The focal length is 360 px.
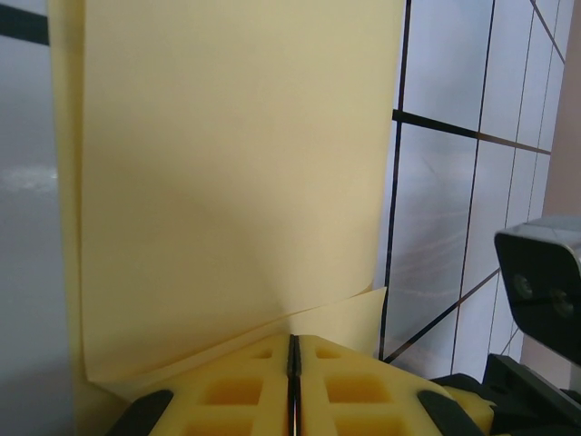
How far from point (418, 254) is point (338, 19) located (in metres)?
0.10

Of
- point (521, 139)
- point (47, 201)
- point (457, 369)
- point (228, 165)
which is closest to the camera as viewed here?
point (47, 201)

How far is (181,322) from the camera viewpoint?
0.243 ft

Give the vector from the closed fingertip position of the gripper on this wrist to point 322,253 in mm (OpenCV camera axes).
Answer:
(9, -24, 14)

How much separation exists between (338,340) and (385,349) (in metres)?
0.04

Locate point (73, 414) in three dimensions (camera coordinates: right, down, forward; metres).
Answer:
(-0.037, 0.033, 0.061)

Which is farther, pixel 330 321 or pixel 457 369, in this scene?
pixel 457 369

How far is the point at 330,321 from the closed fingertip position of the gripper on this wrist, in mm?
24

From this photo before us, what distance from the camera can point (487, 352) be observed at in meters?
0.30

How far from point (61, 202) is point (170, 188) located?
0.061ft

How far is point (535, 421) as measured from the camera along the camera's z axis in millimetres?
122

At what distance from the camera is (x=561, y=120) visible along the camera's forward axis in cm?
42.2

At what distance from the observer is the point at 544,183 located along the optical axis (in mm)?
413

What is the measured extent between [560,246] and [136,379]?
121mm

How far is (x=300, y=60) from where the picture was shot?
90 mm

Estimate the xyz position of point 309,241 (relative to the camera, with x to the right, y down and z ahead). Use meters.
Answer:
(0.006, 0.006, 0.102)

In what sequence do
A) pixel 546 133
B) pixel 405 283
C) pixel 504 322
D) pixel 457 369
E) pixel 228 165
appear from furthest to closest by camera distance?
1. pixel 546 133
2. pixel 504 322
3. pixel 457 369
4. pixel 405 283
5. pixel 228 165

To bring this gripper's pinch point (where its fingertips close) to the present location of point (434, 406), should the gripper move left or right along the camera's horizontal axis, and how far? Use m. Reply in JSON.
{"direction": "right", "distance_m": 0.023}

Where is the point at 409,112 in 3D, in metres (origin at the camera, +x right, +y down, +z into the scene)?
(0.046, -0.041, 0.137)

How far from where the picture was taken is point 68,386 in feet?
0.20

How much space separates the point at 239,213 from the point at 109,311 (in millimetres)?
33

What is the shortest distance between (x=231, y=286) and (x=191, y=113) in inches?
1.54

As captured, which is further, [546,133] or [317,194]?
[546,133]

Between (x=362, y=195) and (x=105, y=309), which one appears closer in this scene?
(x=105, y=309)

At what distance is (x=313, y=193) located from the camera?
10.0 centimetres

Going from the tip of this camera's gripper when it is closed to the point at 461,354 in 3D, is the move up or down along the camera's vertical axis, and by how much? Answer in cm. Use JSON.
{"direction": "down", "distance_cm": 5.7}

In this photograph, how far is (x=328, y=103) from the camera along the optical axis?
0.10 metres
